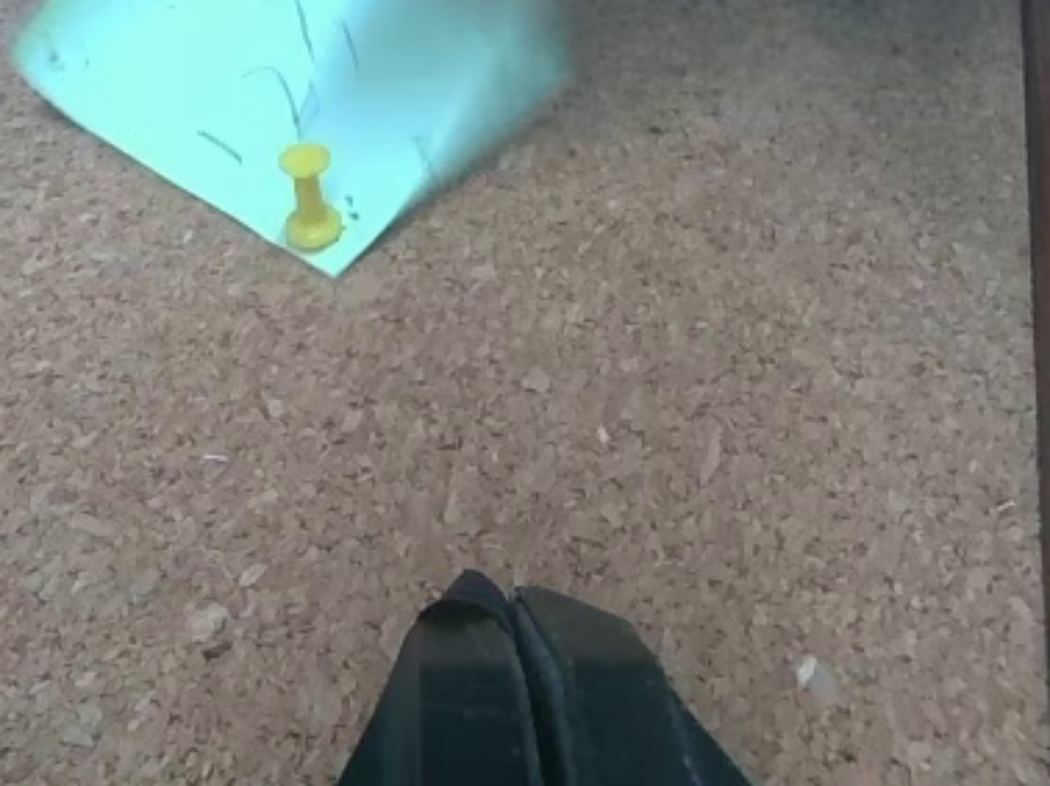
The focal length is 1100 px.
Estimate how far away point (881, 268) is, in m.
0.137
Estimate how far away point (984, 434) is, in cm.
11.9
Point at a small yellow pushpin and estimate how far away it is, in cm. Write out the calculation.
Location: (312, 229)
Edges: (307, 144), (315, 252)
Apparent size = sqrt((315 - 307)^2 + (252 - 144)^2) = 108 px
Physical size: about 1.4 cm
Depth = focal length * physical size / apparent size = 1100 * 1.4 / 108 = 14.3 cm
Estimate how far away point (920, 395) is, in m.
0.123
